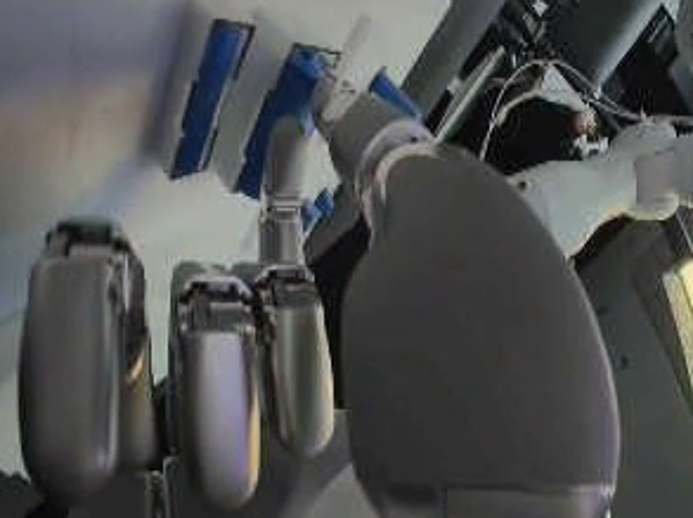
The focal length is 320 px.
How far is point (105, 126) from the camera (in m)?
0.087
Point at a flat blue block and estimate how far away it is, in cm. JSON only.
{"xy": [209, 98], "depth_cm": 10.4}
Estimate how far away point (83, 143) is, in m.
0.083
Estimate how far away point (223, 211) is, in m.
0.191
